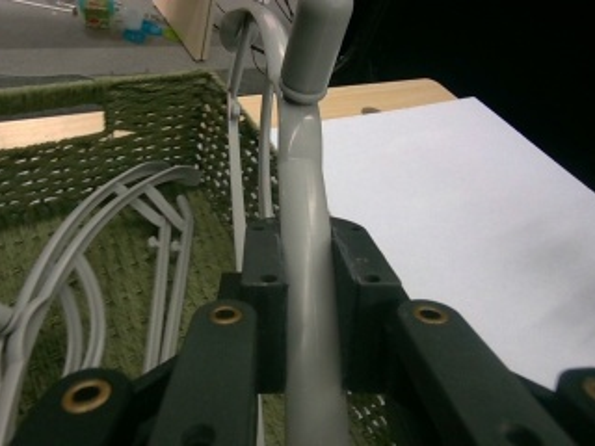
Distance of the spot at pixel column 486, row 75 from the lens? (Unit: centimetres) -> 124.9cm
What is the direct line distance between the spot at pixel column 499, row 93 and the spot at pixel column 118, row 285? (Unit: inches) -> 49.4in
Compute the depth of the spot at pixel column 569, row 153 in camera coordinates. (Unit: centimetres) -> 111.7cm
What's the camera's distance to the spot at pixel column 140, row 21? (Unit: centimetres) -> 178.9cm
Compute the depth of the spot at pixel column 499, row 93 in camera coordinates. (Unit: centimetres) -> 122.9cm
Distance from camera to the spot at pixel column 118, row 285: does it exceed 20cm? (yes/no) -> yes
